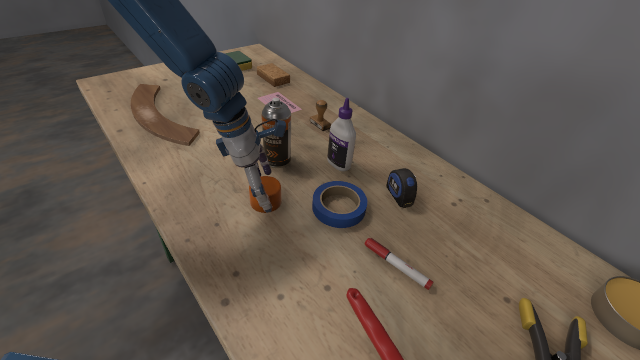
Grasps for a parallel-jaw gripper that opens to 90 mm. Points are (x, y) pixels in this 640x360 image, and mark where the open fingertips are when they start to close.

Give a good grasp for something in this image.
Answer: [[384, 175], [421, 193]]

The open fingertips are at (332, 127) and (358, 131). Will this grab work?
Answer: No

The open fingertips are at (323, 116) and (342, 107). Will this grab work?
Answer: No

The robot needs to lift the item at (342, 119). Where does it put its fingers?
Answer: [[332, 111], [357, 115]]

